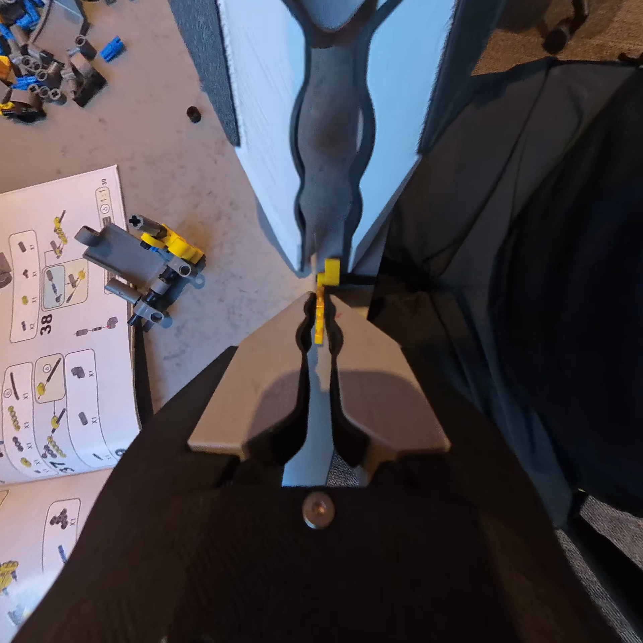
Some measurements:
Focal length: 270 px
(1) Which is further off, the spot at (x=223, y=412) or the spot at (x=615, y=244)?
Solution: spot at (x=615, y=244)
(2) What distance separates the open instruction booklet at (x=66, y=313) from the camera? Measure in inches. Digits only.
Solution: 6.3
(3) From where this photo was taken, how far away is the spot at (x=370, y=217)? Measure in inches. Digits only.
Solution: 4.7
